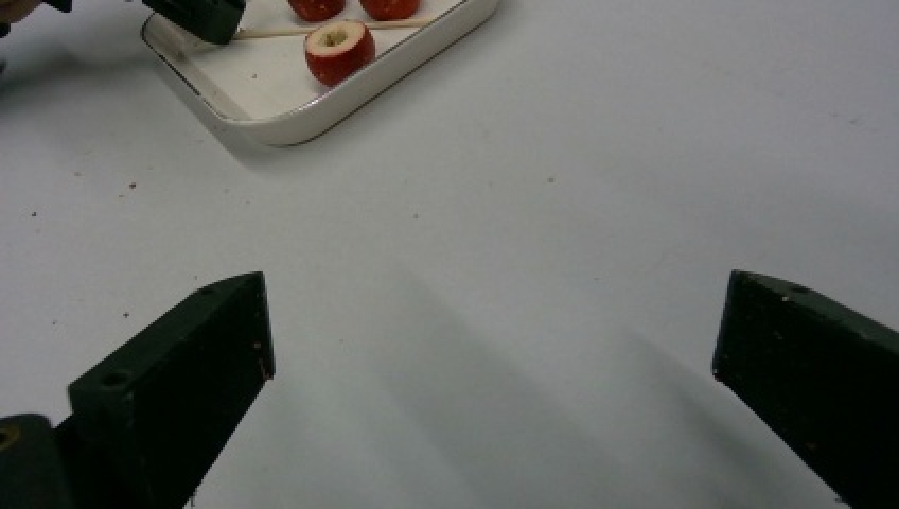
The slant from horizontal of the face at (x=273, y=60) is 1 degree.
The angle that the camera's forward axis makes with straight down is 36 degrees.
